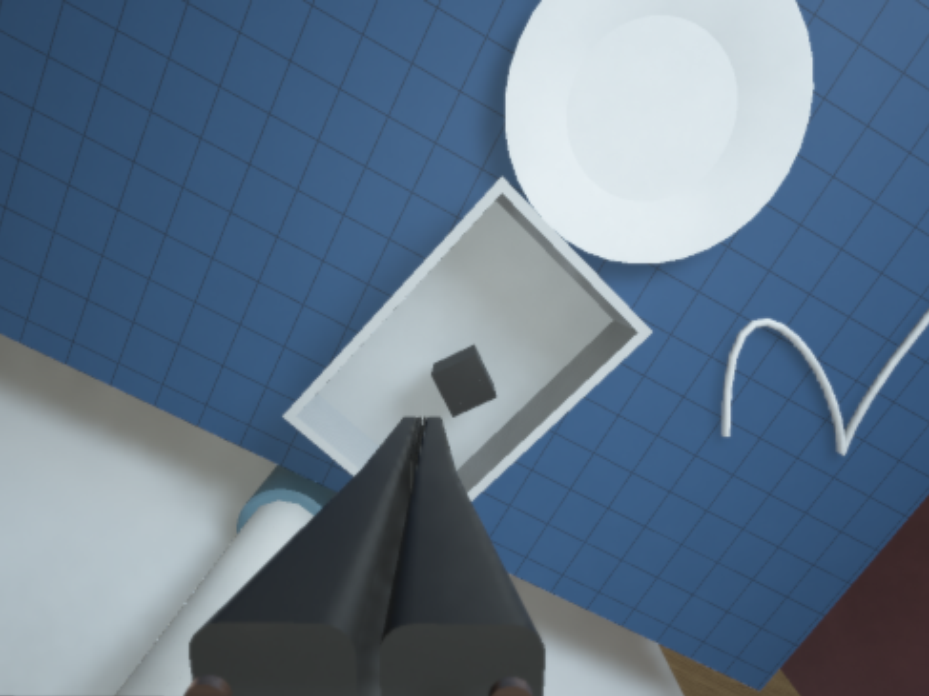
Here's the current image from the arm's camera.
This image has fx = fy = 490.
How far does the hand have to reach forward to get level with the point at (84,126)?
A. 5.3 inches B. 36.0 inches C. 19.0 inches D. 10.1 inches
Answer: D
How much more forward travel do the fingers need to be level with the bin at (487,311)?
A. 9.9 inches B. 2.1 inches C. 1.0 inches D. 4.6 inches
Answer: A
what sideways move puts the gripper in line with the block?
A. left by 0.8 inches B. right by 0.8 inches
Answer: B
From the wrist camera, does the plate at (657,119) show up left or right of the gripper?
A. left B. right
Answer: B
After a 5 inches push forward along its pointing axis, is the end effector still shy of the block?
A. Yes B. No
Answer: A
